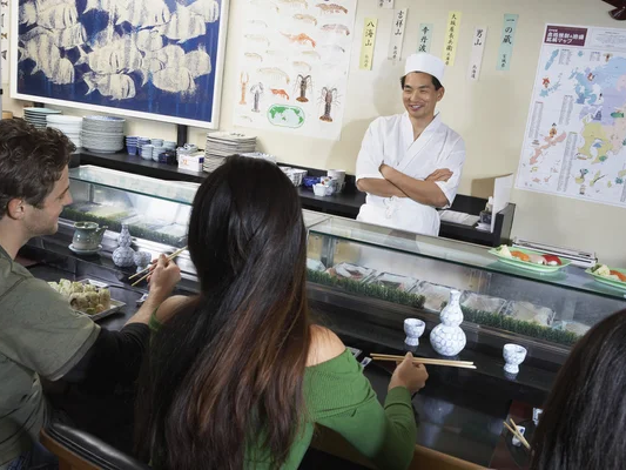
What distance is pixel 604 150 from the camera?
3.63 m

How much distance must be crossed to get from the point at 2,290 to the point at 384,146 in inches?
95.3

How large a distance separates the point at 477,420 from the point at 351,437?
1.87 feet

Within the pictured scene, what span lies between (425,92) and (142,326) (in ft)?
7.14

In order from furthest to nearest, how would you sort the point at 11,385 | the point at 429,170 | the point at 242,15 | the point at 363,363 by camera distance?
1. the point at 242,15
2. the point at 429,170
3. the point at 363,363
4. the point at 11,385

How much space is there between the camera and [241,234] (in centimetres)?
110

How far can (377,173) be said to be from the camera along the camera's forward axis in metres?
3.31

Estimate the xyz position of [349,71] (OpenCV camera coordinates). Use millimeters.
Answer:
(248, -1120, 4175)

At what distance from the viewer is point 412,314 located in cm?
200

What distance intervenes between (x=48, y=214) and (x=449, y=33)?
303cm

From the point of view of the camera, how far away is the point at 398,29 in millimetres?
3979

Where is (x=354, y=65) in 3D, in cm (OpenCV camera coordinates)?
(28, -115, 416)

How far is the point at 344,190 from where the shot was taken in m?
4.26

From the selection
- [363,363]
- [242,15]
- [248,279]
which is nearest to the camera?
[248,279]

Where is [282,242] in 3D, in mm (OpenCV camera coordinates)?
(-56, 14, 1124)

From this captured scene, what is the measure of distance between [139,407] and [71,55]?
450 centimetres

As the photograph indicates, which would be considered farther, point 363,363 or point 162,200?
point 162,200

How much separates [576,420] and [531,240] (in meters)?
3.17

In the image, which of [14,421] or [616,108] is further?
[616,108]

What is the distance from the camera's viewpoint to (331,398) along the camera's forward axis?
3.88ft

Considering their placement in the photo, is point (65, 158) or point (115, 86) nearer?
point (65, 158)

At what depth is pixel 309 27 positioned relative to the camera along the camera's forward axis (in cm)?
424

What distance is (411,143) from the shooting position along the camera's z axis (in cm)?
339
